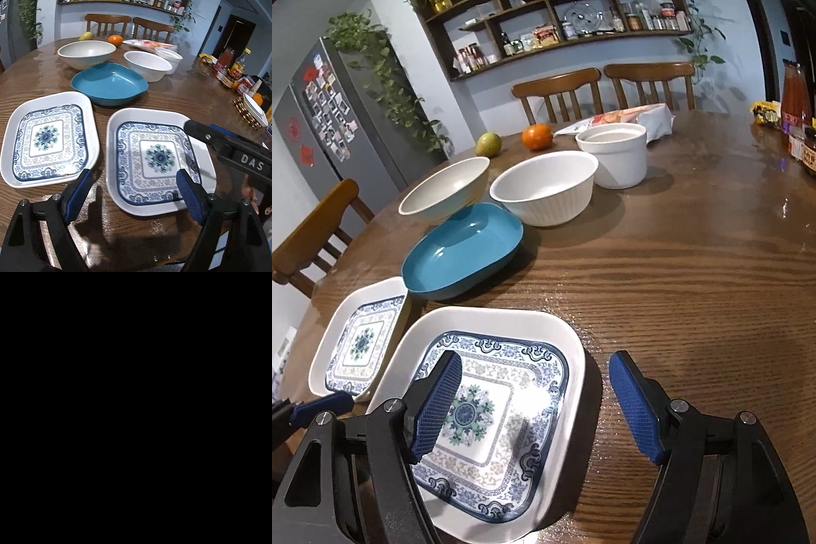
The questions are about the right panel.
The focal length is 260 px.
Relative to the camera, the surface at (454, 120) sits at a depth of 122.4 centimeters.
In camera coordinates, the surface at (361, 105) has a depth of 82.3 centimeters.
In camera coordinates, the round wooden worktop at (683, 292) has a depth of 16.1 centimeters.
